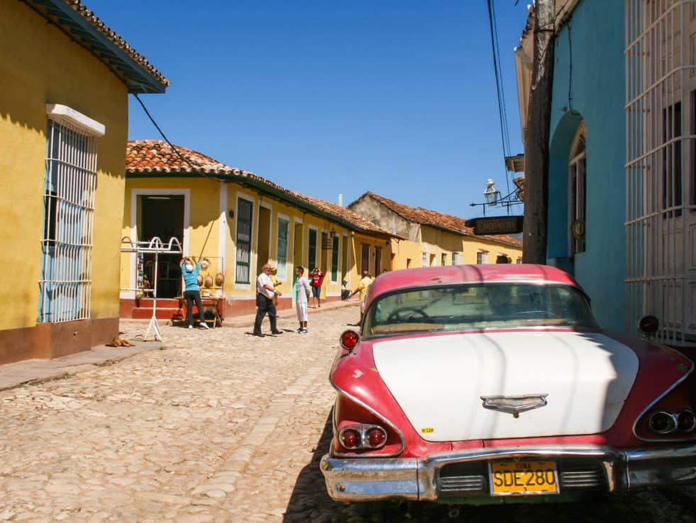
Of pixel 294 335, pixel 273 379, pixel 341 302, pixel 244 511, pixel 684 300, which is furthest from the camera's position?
pixel 341 302

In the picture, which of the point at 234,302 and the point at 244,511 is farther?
the point at 234,302

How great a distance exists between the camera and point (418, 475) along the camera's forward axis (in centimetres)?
285

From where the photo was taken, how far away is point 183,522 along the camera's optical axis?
359cm

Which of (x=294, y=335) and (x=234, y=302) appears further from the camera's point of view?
(x=234, y=302)

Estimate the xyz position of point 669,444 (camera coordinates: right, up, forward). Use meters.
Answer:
(1.38, -0.78, 2.96)

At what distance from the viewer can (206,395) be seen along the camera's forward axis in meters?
7.08

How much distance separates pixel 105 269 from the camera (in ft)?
33.2

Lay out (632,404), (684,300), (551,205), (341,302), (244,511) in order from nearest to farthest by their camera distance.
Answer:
(632,404), (244,511), (684,300), (551,205), (341,302)

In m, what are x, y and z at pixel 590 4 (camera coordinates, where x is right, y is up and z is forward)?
(3.03, 3.21, 8.66)

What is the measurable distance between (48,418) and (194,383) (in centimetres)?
217

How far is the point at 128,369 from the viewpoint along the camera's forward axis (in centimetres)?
836

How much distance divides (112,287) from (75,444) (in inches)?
226

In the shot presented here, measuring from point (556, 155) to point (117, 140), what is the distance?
7023 mm

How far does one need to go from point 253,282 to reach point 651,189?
1318 centimetres

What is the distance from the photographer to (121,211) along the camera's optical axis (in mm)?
10695

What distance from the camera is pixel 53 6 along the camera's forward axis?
8148 millimetres

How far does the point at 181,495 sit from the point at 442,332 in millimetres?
1805

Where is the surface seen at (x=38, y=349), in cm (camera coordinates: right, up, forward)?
(-370, -105, 824)

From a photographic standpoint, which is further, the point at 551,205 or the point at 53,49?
the point at 551,205

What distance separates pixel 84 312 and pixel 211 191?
23.0 ft

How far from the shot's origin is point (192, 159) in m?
16.3

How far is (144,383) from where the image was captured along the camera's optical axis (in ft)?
24.6
